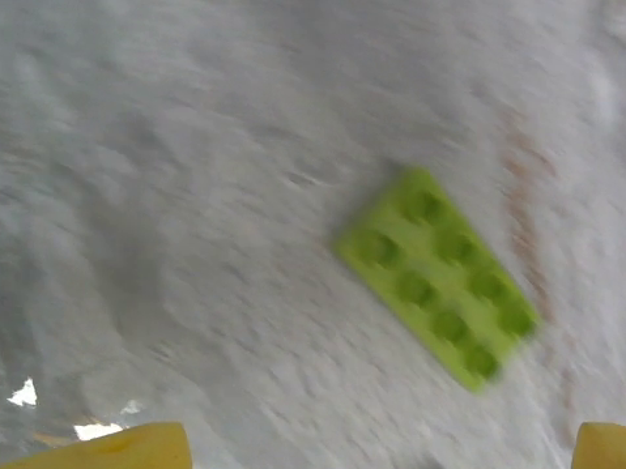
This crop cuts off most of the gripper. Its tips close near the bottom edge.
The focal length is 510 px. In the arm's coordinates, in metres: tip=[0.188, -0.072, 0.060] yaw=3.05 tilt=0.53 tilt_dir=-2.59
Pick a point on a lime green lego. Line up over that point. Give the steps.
Lime green lego: pixel (414, 248)
Where the gripper would land: (301, 365)
Offset right in the picture: about 0.030 m
Offset up in the picture: about 0.032 m
Picture right, in the arm's axes = (cos(yaw), sin(yaw)) = (cos(3.05), sin(3.05)) = (-0.996, 0.091)
Picture up, in the arm's axes = (-sin(yaw), cos(yaw)) = (-0.091, -0.996)
Move = offset right * picture right + offset up * picture up = 0.030 * (-0.996, 0.091) + 0.032 * (-0.091, -0.996) = (-0.033, -0.029) m
Target = tip + move = (0.188, -0.072) + (-0.033, -0.029) = (0.155, -0.101) m
Distance to move = sqrt((-0.033)^2 + (-0.029)^2) = 0.044 m
Lined up before the move (within 0.02 m)? 0.044 >= 0.02, so no
